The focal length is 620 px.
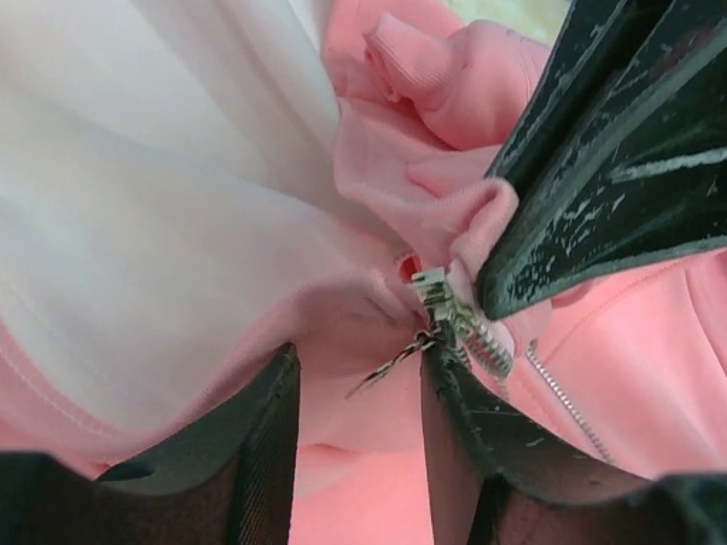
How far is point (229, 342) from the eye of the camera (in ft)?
0.714

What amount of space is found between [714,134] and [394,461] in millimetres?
190

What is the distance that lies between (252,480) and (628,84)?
3.74 inches

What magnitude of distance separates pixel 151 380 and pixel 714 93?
0.176 metres

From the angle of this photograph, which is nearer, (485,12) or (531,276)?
(531,276)

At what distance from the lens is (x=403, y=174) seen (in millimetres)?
279

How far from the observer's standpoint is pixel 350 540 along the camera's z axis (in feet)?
0.817

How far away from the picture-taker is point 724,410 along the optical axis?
0.361 m

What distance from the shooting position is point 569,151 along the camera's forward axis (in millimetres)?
117

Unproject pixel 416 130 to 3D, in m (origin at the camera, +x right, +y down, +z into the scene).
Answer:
(0.029, -0.078, 0.336)

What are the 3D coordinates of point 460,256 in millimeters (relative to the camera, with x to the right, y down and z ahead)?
(19, -3, 119)

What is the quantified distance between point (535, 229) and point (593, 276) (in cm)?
2.5

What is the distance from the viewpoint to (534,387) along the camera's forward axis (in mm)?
287

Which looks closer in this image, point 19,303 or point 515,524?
point 515,524

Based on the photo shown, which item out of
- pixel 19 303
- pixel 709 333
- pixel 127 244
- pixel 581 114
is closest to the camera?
pixel 581 114

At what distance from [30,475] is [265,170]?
273 mm

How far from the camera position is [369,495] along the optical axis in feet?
0.852

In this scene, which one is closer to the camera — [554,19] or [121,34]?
[121,34]

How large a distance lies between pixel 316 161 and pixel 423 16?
12.3 cm

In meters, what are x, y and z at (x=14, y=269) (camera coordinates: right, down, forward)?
(-0.106, -0.001, 0.187)

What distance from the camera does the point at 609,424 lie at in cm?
31.7

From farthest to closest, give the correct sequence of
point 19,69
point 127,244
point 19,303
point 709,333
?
point 709,333 → point 19,69 → point 127,244 → point 19,303

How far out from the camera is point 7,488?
0.033m
